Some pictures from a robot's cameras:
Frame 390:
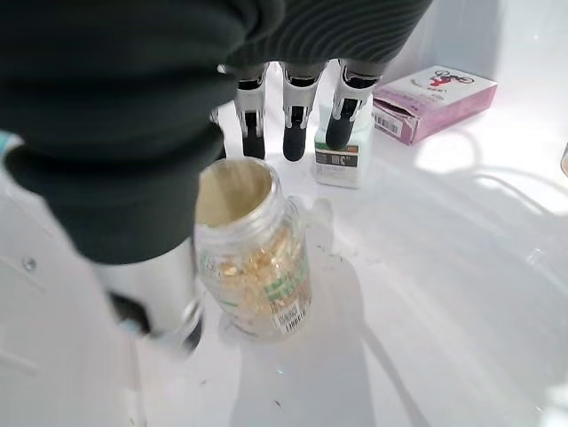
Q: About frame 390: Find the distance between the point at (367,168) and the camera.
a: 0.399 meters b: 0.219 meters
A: b: 0.219 meters
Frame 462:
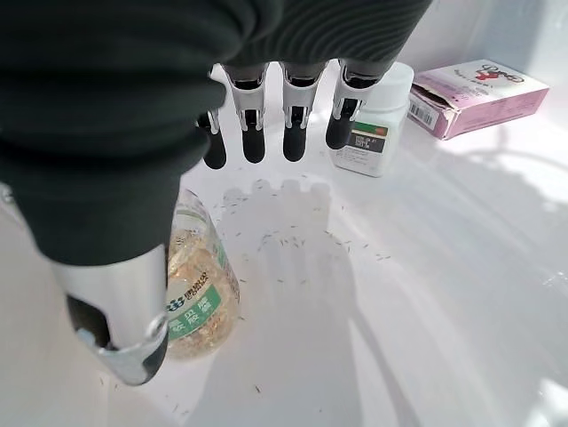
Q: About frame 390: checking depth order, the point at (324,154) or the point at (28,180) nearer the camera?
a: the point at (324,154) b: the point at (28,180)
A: b: the point at (28,180)
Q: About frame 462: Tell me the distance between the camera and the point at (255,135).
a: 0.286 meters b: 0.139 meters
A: b: 0.139 meters
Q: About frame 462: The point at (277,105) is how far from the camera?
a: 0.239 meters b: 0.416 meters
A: a: 0.239 meters
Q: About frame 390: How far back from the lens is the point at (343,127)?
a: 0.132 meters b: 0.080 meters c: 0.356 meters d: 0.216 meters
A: a: 0.132 meters
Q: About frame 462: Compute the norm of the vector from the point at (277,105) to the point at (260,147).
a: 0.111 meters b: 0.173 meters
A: a: 0.111 meters
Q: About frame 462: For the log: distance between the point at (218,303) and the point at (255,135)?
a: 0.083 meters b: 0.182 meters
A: a: 0.083 meters
